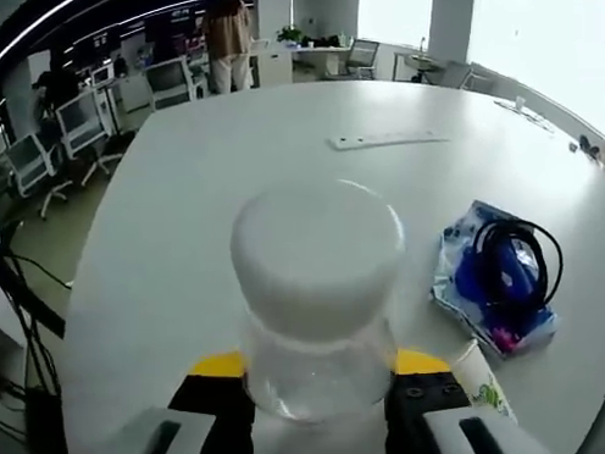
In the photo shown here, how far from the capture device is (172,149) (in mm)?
489

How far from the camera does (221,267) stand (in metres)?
0.256

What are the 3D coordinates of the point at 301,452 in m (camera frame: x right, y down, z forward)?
(-0.004, 0.157, 0.129)

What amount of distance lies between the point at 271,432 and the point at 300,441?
0.87 inches

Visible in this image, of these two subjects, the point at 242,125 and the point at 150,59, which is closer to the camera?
the point at 242,125

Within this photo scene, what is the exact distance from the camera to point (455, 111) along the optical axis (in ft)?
2.316

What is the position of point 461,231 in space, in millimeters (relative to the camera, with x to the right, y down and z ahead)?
(193, 3, 271)

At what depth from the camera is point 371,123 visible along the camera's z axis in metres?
0.543

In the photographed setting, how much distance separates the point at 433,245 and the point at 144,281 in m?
0.329

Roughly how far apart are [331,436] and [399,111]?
72.3cm

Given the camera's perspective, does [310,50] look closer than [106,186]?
No

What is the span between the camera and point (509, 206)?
322 mm

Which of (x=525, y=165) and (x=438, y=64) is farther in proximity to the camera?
(x=438, y=64)

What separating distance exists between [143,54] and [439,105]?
537.1cm

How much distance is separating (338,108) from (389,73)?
2.743 m

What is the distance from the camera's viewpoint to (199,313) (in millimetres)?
217

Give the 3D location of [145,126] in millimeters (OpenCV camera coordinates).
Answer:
(-494, -318, 654)

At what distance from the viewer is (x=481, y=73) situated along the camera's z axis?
1.815m

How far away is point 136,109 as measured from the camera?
3936mm

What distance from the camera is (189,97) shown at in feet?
6.573

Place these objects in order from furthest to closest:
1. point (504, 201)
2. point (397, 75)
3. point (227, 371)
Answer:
point (397, 75), point (504, 201), point (227, 371)

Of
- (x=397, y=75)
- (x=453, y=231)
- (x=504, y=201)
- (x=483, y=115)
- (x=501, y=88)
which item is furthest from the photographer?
(x=397, y=75)

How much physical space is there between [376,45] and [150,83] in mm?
2441
